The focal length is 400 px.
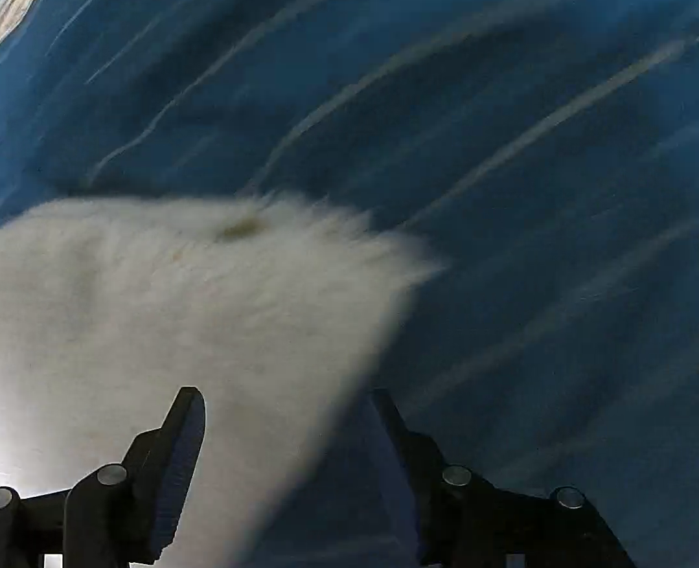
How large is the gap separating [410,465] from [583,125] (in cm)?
11.1

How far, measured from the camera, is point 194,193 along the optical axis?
13.0 cm

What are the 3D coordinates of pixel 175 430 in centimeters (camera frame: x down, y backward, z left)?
(3.5, -8.7, 4.1)

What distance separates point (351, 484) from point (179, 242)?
10.4cm

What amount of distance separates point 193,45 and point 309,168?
0.065m

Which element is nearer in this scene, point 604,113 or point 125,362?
point 604,113

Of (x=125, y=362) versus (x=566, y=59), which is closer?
(x=566, y=59)

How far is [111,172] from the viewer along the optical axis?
134 mm

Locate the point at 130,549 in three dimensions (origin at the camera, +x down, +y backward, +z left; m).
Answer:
(0.049, -0.055, 0.038)

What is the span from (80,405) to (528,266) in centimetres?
18.1

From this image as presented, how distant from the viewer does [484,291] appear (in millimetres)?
118

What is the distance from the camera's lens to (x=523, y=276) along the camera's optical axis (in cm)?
11.6

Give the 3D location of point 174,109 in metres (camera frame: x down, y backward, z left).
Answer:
(-0.063, -0.124, 0.059)

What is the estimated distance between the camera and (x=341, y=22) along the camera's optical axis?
0.361 ft

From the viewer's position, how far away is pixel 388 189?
0.117 metres

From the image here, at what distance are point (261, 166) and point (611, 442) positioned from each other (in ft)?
0.505

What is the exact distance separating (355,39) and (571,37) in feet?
0.240

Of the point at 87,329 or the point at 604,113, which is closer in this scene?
the point at 604,113

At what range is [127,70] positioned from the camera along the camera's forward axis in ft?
0.401

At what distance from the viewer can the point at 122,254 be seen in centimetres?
13.8

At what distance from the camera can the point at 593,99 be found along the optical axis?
0.104 meters
